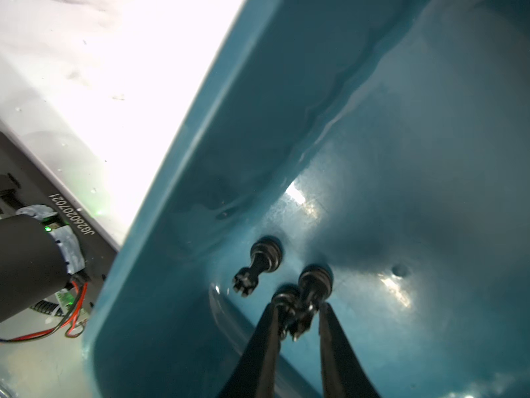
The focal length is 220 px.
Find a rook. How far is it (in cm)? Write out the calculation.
Pixel: (259, 267)
Endpoints: (242, 295), (274, 241)
Span in the image = sqrt((274 - 242)^2 + (295 - 241)^2) = 63 px
True span ≈ 3.0 cm
Distance = focal length * true span / span in the image = 220 * 3.0 / 63 = 10.5 cm
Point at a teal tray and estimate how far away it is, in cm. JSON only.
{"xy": [227, 138], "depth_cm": 5.3}
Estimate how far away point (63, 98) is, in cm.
15.0
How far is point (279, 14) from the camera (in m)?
0.037
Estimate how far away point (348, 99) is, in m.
0.091
